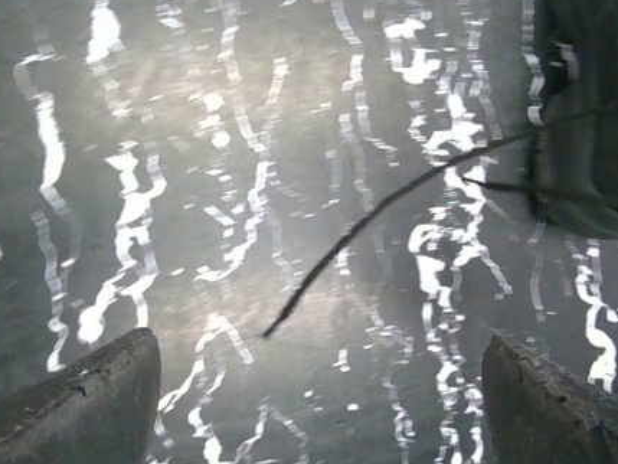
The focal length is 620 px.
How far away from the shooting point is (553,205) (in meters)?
0.42

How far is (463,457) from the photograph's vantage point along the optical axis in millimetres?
453

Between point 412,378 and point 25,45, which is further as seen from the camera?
point 412,378

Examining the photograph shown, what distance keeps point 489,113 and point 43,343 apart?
318 millimetres

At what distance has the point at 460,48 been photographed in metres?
0.41

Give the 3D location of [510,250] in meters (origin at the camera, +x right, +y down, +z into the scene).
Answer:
(0.146, 0.013, 0.445)

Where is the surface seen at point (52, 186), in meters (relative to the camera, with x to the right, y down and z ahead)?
(-0.141, -0.025, 0.348)

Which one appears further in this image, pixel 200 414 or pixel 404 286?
pixel 404 286

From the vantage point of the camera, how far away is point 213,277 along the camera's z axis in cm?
38.0

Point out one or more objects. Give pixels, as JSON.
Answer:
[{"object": "loose lace", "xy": [378, 208]}]

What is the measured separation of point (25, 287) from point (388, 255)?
221 millimetres

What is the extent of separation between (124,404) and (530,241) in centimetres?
38.4

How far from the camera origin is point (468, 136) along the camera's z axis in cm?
42.4

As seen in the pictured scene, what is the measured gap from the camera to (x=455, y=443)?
1.475 ft

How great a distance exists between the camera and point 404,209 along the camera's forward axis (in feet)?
1.36

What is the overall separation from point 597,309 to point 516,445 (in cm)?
40.3

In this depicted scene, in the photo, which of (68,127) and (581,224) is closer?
(68,127)

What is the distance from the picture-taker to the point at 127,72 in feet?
1.16
